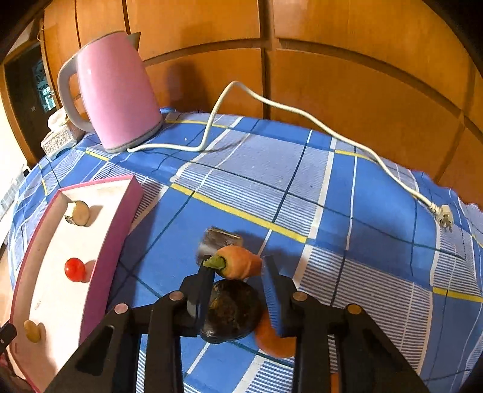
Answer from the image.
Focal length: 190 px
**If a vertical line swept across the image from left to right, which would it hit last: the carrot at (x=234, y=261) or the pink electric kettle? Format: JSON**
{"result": "the carrot"}

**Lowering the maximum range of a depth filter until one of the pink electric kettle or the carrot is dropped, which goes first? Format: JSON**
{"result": "the pink electric kettle"}

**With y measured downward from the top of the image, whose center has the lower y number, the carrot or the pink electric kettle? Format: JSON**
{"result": "the pink electric kettle"}

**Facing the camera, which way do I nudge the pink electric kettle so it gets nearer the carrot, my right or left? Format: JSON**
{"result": "left"}

